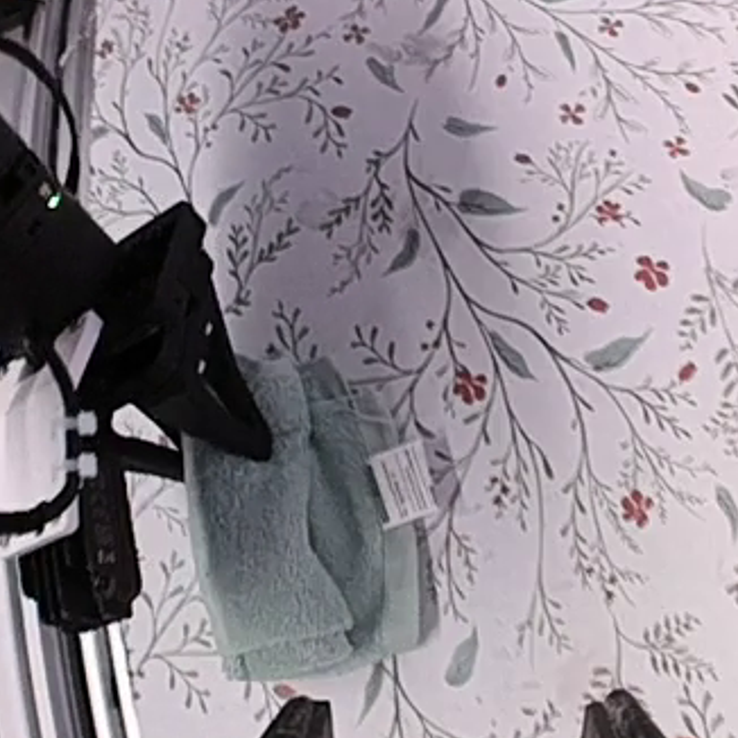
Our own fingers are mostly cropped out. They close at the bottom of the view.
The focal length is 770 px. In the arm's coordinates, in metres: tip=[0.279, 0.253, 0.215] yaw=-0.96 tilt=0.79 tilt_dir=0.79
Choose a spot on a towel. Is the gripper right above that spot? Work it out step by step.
Towel: at (311, 587)
Spot straight below the gripper: (552, 631)
Offset right in the picture ~ -0.086 m
Offset up in the picture ~ 0.020 m
Picture right, in the arm's axes = (cos(yaw), sin(yaw)) = (cos(-0.96), sin(-0.96)) = (0.574, -0.819)
Picture up, in the arm's axes = (-sin(yaw), cos(yaw)) = (0.819, 0.574)
Move = offset right * picture right + offset up * picture up = -0.086 * (0.574, -0.819) + 0.020 * (0.819, 0.574) = (-0.033, 0.082) m
Target = tip + move = (0.279, 0.253) + (-0.033, 0.082) = (0.246, 0.335) m
Distance to move = sqrt((-0.033)**2 + 0.082**2) = 0.088 m
Lined up (within 0.02 m)? 0.088 >= 0.02, so no
